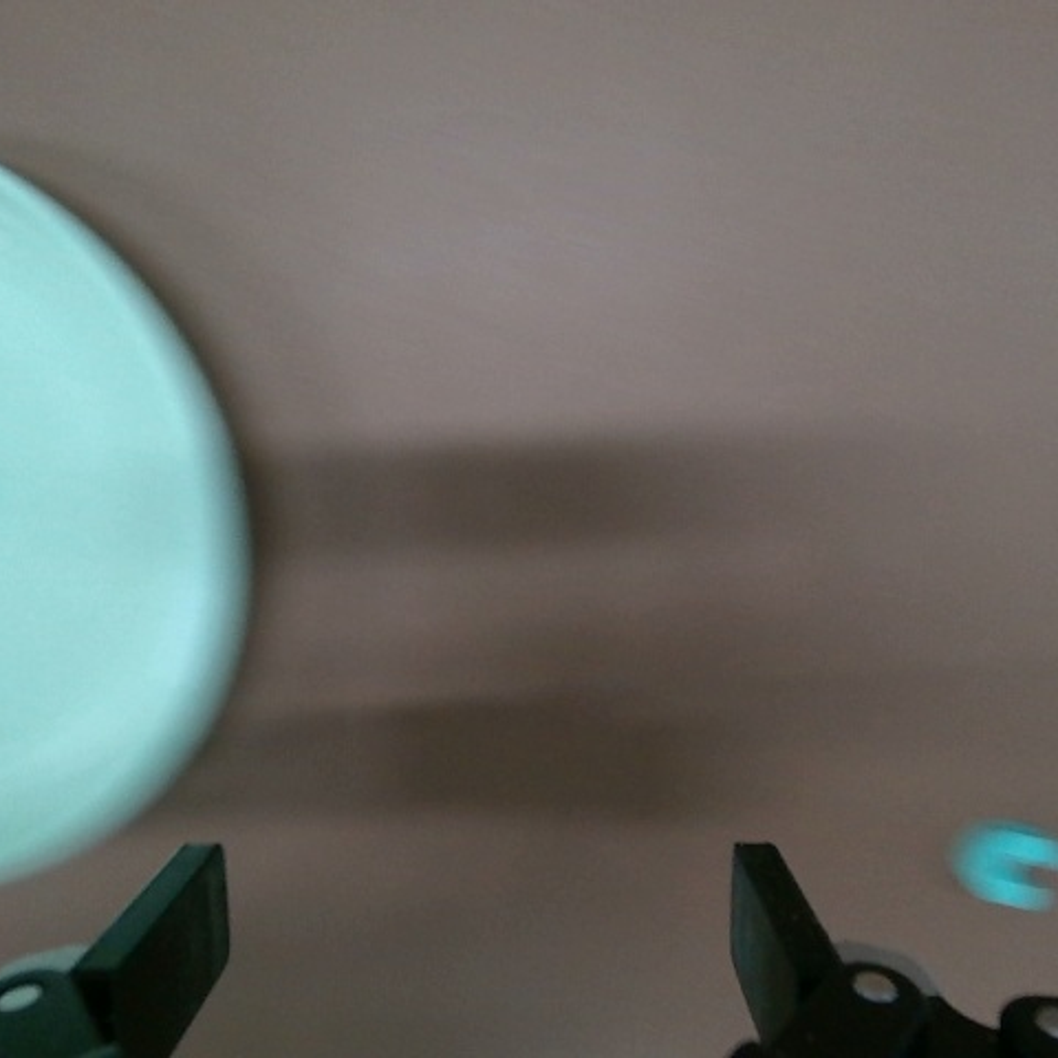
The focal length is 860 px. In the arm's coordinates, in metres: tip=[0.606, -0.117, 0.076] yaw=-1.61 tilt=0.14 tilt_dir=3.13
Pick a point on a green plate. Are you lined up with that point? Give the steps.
Green plate: pixel (36, 567)
Where the gripper would land: (498, 690)
Gap right in the image ≈ -0.124 m
Gap up in the image ≈ 0.041 m
Image right, in the arm's axes = (cos(yaw), sin(yaw)) = (cos(-1.61), sin(-1.61)) = (-0.039, -0.999)
Image up, in the arm's axes = (-sin(yaw), cos(yaw)) = (0.999, -0.039)
Move = gap right × image right + gap up × image up = -0.124 × (-0.039, -0.999) + 0.041 × (0.999, -0.039) = (0.046, 0.122) m
Goal = tip + move = (0.606, -0.117) + (0.046, 0.122) = (0.652, 0.005) m
Length of the move = √(0.046² + 0.122²) = 0.130 m
Lined up (within 0.02 m)? 0.130 ≥ 0.02, so no
